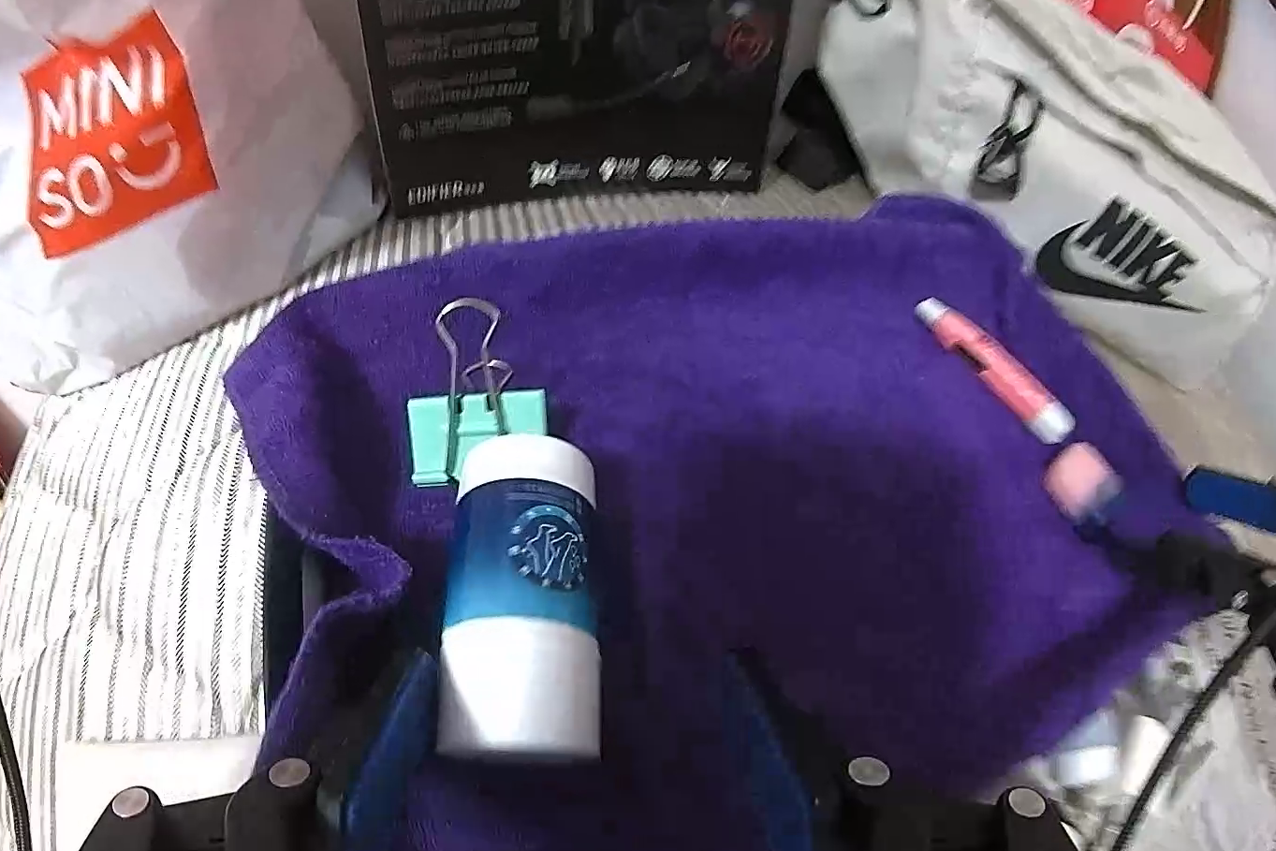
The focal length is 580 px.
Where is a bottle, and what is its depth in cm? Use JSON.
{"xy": [520, 593], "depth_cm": 11.9}
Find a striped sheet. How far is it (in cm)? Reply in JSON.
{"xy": [118, 572], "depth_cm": 16.4}
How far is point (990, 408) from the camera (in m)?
0.20
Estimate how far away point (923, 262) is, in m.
0.22
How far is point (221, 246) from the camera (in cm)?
19.0
